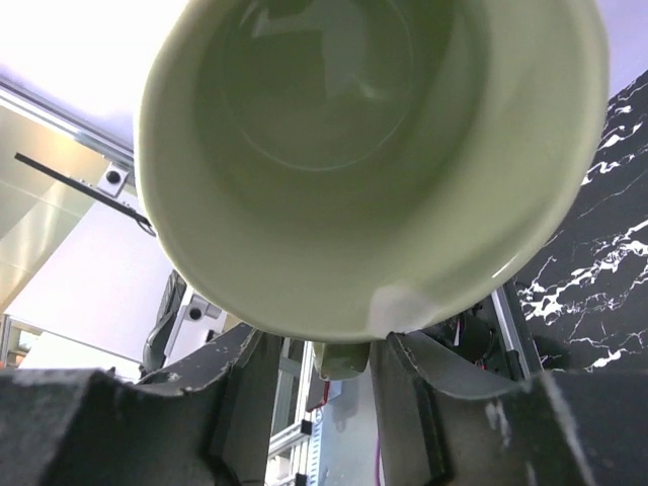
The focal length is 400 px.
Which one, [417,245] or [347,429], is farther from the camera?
[347,429]

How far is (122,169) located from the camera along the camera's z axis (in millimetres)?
740

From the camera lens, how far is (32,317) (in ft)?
6.728

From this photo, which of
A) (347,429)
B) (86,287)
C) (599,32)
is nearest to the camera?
(599,32)

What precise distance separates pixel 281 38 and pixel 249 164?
0.130 ft

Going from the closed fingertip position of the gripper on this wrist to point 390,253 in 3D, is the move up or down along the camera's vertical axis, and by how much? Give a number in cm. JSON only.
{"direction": "up", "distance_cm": 1.8}

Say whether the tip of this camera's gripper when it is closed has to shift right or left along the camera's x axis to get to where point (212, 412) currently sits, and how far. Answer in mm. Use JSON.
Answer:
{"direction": "left", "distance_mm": 16}

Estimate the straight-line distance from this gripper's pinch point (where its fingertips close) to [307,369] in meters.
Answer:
0.877

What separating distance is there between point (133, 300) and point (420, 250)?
248.4cm

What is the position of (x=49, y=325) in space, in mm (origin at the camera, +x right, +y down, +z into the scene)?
(-1470, 412, 2065)

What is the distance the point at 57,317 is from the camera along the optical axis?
2.096 metres

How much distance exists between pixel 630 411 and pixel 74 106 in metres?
0.833

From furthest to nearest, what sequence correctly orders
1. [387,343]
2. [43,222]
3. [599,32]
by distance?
[43,222], [387,343], [599,32]

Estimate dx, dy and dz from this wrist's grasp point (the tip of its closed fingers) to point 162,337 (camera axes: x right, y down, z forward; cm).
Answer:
(-25.7, 12.2, 46.7)

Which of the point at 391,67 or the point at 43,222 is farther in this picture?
the point at 43,222

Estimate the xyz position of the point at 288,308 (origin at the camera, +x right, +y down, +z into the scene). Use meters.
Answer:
(-0.011, 0.016, 0.106)

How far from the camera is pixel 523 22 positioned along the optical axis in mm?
84

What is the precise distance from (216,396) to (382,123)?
105 mm

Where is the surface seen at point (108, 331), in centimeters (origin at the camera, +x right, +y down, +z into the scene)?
(-120.8, 46.4, 216.7)

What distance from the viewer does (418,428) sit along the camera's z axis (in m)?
0.063

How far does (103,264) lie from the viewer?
2317 millimetres

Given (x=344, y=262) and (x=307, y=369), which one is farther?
(x=307, y=369)

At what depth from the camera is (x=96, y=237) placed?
2.378 metres

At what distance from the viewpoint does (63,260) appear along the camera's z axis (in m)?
2.234

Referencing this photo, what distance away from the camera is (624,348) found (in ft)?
1.316

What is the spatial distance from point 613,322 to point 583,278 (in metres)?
0.066

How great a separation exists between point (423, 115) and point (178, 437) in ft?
0.374
